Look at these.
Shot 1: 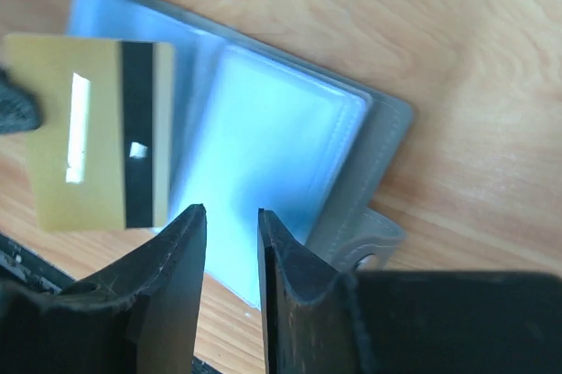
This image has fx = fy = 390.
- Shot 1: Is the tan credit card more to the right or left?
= left
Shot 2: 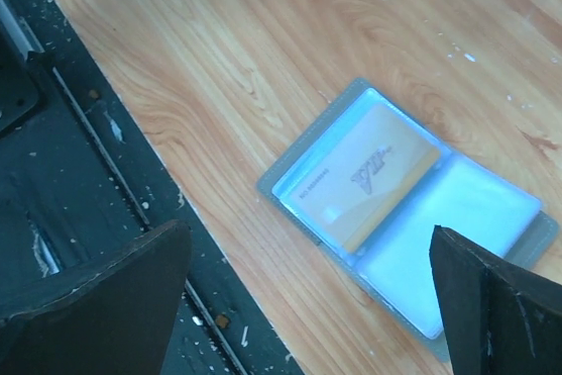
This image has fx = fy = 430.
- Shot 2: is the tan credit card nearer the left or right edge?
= right
